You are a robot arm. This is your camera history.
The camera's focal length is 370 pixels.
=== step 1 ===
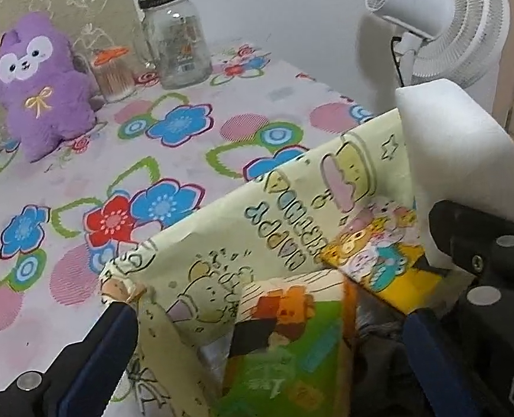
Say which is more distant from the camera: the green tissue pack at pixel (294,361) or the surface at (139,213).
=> That's the surface at (139,213).
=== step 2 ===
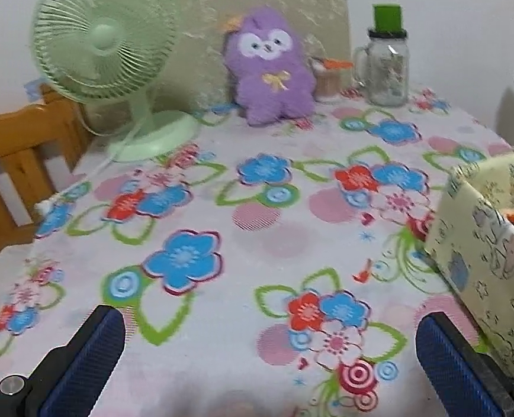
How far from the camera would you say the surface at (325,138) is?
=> Roughly 54.3 cm.
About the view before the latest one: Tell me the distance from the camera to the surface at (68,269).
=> The camera is 29.0 cm from the surface at (68,269).
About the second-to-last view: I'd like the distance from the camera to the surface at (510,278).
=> 6.6 cm.
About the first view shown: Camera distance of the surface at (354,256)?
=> It's roughly 18.0 cm from the lens.
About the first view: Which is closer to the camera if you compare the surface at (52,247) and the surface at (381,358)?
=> The surface at (381,358) is the nearer one.
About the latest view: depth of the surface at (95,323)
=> The surface at (95,323) sits about 9.7 cm away.
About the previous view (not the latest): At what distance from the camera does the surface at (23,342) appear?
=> 24.2 cm, roughly.
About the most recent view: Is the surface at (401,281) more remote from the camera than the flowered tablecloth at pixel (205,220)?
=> no
